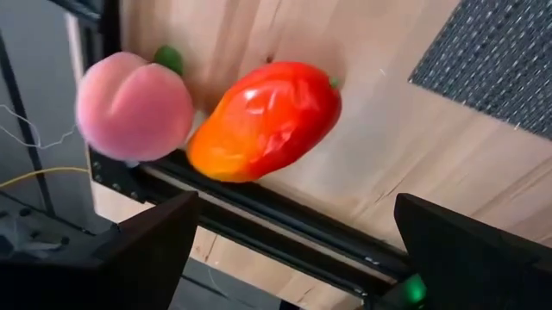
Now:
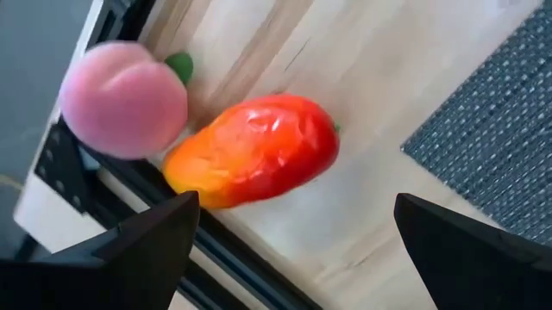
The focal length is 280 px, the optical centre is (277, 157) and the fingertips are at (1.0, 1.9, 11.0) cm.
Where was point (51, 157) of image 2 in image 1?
[99, 166]
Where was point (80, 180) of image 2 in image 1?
[129, 178]
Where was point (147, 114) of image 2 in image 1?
[157, 119]
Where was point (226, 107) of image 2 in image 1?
[224, 87]
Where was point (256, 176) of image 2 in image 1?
[268, 152]
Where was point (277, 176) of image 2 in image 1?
[287, 147]
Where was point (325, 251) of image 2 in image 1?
[357, 188]
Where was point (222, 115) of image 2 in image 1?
[223, 101]
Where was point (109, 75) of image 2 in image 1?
[110, 98]
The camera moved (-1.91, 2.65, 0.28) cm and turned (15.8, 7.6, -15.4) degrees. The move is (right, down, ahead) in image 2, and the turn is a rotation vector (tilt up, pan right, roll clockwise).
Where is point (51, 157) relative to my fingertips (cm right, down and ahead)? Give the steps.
In image 1: (99, 166)
Lens distortion: small
Without the rotation = (99, 166) rotated by (-15.8, -7.6, 15.4) degrees = (30, 189)
Disparity in y = 189 - 157 = 32 px
Pixels from centre = 189 - 157 = 32 px
Depth = (focal length * move down - pixels from centre * move ahead) / disparity = (280 * 2.65 - 32 * 0.28) / 32 = (742 - 8.96) / 32 = 733.04 / 32 = 22.9 cm
Right of the camera: about -18.8 cm
Down from the camera: about 0.0 cm
Offset = (right, down, depth) - fingertips = (-18.8, 0.0, 22.9) - (1.0, 1.9, 11.0) = (-19.8, -1.9, 11.9) cm
Between the fingers? no
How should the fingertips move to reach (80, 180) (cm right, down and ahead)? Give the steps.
In image 1: (129, 178)
Lens distortion: small
Without the rotation = (129, 178) rotated by (-15.8, -7.6, 15.4) degrees = (59, 212)
Disparity in y = 212 - 180 = 32 px
Pixels from centre = 212 - 157 = 55 px
Depth = (focal length * move down - pixels from centre * move ahead) / disparity = (280 * 2.65 - 55 * 0.28) / 32 = (742 - 15.4) / 32 = 726.6 / 32 = 22.7 cm
Right of the camera: about -16.2 cm
Down from the camera: about 1.9 cm
Offset = (right, down, depth) - fingertips = (-16.2, 1.9, 22.7) - (1.0, 1.9, 11.0) = (-17.2, 0.0, 11.7) cm
Between the fingers? no
